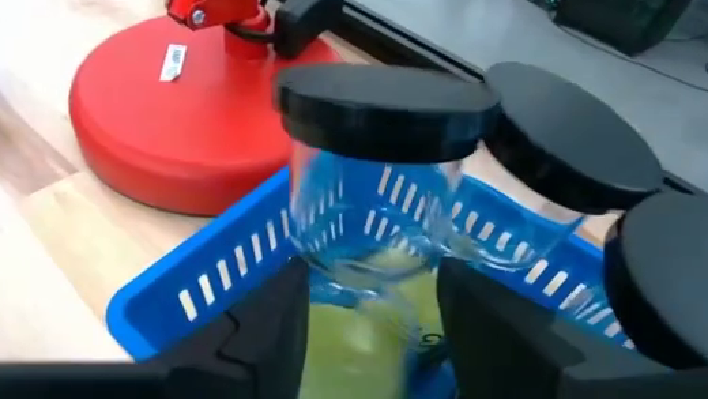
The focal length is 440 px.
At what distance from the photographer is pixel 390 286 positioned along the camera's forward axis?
0.113 metres

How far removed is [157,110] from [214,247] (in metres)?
0.106

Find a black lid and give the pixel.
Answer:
[384,116]

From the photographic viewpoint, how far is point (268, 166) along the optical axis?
192 mm

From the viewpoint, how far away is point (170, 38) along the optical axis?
9.42 inches

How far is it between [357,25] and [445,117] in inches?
9.69

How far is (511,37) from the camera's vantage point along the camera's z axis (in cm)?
236.2

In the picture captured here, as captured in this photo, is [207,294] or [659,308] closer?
[659,308]

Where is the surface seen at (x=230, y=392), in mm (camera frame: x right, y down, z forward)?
(-14, 22, 50)

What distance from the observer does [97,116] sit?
0.634ft

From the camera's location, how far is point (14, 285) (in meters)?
0.163

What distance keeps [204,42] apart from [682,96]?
259.1cm

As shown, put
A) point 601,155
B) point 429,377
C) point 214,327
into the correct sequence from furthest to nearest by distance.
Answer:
point 429,377
point 601,155
point 214,327

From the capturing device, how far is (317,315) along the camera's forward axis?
11.9 centimetres

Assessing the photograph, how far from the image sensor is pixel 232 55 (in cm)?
23.4

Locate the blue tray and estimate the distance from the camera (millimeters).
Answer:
[210,286], 129 millimeters

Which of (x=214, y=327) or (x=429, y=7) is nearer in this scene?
(x=214, y=327)

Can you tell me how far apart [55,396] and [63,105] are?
245mm

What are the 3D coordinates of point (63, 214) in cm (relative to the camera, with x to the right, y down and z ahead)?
(-12.7, 0.7, 18.7)
